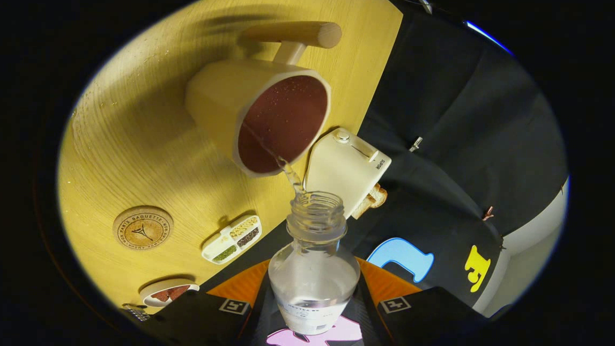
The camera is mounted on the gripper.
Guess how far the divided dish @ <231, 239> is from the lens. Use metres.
0.333 metres.

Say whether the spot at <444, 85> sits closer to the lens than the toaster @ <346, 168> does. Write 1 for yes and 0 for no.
0

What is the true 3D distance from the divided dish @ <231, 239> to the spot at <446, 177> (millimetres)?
1117 millimetres.

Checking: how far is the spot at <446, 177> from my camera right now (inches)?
32.1 inches.

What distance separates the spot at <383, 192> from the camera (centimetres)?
43.4 centimetres.

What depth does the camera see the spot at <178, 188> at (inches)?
7.2 inches.

